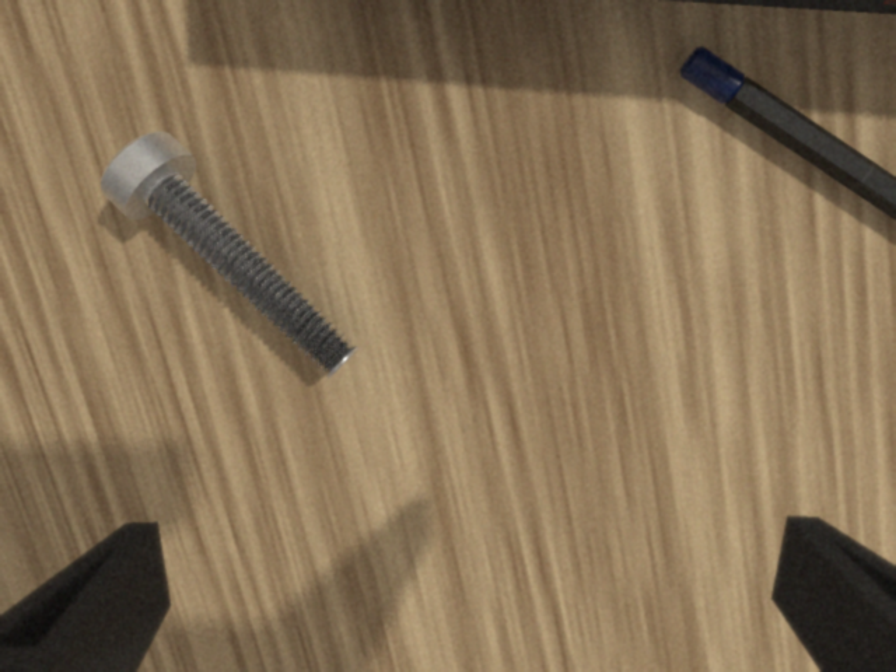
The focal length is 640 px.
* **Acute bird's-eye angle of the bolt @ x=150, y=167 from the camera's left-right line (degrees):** 44
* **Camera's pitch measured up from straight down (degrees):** 15
